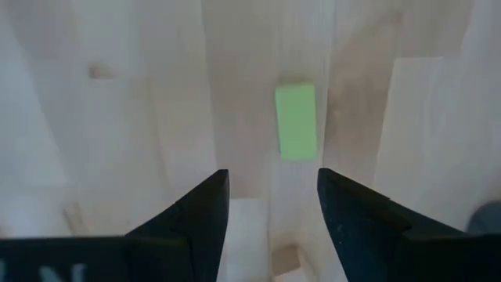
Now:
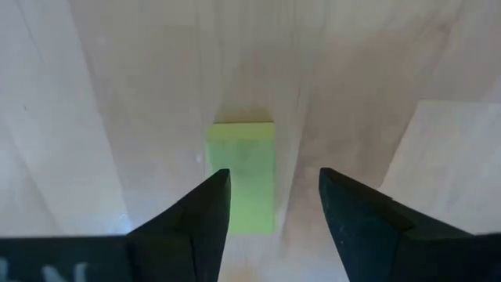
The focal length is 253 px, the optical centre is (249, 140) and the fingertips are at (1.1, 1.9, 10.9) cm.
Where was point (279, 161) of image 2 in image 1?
[316, 109]
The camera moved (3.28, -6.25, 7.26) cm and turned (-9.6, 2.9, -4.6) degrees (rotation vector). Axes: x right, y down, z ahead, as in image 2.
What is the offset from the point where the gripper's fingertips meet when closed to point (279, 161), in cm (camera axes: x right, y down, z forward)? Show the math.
Same point in image 1: (316, 109)
Lens distortion: small
With the camera's turn undone = (316, 109) rotated by (9.6, -2.9, 4.6) degrees = (308, 71)
Parallax in y = 71 − 161 = -90 px
Pixels from centre = 71 − 140 = -69 px
Depth = (focal length × move down − pixels from centre × move ahead) ÷ parallax = (253 × (-6.25) − (-69) × 7.26) ÷ (-90) = (-1581.25 − (-500.94)) ÷ (-90) = -1080.31 ÷ (-90) = 12.0 cm
Right of the camera = (x − centre x) × depth ÷ focal length = (279 − 249) × 12.0 ÷ 253 = 1.4 cm
Down from the camera = (y − centre y) × depth ÷ focal length = (161 − 140) × 12.0 ÷ 253 = 1.0 cm
Offset = (right, down, depth) − fingertips = (1.4, 1.0, 12.0) − (1.1, 1.9, 10.9) = (0.3, -0.9, 1.1) cm
Between the fingers? maybe
